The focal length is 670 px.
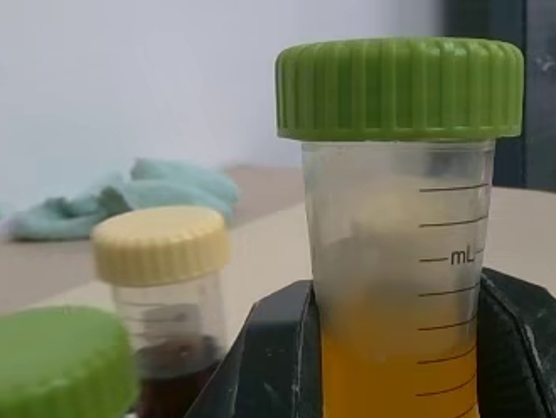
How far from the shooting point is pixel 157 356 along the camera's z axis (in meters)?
0.174

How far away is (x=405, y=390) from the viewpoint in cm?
8.9

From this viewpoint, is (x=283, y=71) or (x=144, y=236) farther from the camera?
(x=144, y=236)

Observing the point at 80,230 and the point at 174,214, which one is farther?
the point at 80,230

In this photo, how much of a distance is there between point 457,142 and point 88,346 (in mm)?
69

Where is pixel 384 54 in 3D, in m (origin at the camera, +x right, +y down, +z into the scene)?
(0.012, -0.017, 0.075)

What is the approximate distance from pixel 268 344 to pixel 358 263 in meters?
0.017

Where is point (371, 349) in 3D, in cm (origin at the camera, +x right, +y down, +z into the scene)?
(1.3, 1.9, 8.8)

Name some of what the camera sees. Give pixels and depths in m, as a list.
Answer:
- orange-yellow test tube [400, 391]: 0.089 m

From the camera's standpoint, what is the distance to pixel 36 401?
99 mm

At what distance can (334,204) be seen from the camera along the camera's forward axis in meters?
0.087

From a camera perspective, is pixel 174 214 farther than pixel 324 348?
Yes

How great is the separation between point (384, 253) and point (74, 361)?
53 mm

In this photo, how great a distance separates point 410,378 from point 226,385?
29 millimetres

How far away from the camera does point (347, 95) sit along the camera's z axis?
7.7 centimetres

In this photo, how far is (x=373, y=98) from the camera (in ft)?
0.249

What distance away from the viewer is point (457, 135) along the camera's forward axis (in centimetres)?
7.7

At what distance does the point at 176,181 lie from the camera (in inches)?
24.64
